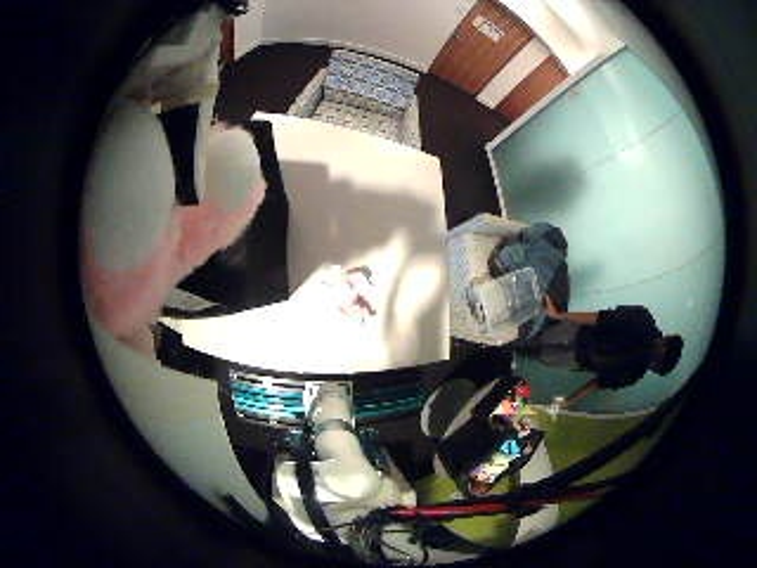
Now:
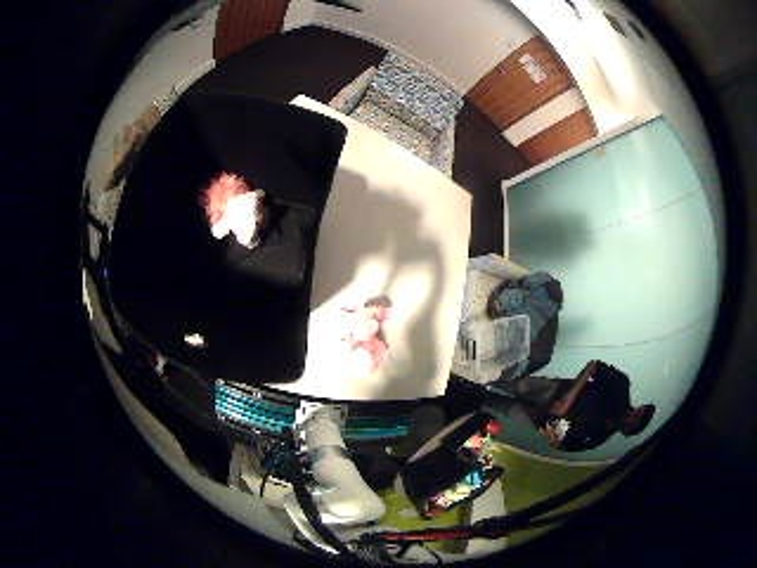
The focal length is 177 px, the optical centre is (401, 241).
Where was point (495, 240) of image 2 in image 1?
[490, 202]
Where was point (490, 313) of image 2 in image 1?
[493, 272]
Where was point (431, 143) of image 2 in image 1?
[396, 123]
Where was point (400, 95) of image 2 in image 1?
[356, 86]
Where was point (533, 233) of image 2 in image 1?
[526, 187]
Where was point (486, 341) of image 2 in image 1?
[493, 302]
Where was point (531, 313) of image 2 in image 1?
[535, 265]
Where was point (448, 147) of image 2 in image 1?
[413, 123]
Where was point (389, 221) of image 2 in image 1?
[353, 200]
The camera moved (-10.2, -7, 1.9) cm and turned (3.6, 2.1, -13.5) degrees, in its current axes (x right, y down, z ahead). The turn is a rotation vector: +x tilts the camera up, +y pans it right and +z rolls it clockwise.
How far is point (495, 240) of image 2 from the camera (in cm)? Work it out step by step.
In image 1: (490, 202)
Lens distortion: small
Corrected for the turn = (490, 202) rotated by (-3.6, -2.1, 13.5) degrees = (487, 234)
Parallax in x = 487 − 495 = -8 px, too small to triangulate
Depth by eye ≈ 222.4 cm
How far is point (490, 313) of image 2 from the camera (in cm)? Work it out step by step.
In image 1: (493, 272)
Lens distortion: too large to triangulate
Depth by eye ≈ 111.7 cm
